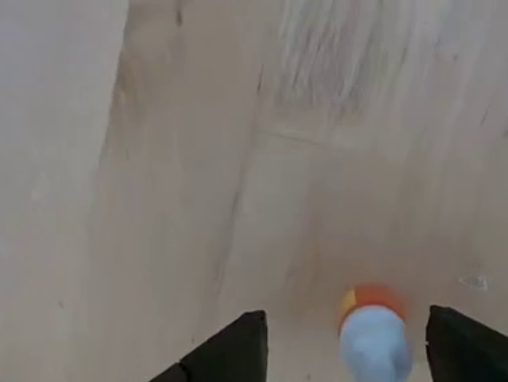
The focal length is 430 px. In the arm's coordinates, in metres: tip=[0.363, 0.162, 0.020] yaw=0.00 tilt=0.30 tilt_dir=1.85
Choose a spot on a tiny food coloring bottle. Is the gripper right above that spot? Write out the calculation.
Tiny food coloring bottle: pixel (375, 342)
Spot straight below the gripper: (344, 319)
Offset right in the picture ≈ 0.007 m
Offset up in the picture ≈ -0.001 m
Picture right, in the arm's axes = (cos(yaw), sin(yaw)) = (cos(0.00), sin(0.00)) = (1.000, 0.000)
Picture up, in the arm's axes = (-sin(yaw), cos(yaw)) = (0.000, 1.000)
Move = offset right · picture right + offset up · picture up = 0.007 · (1.000, 0.000) + (-0.001) · (0.000, 1.000) = (0.007, -0.001) m
New position = tip + move = (0.363, 0.162) + (0.007, -0.001) = (0.370, 0.161) m
Distance to move = √(0.007² + (-0.001)²) = 0.007 m
Lined up (within 0.02 m)? 0.007 < 0.02, so yes
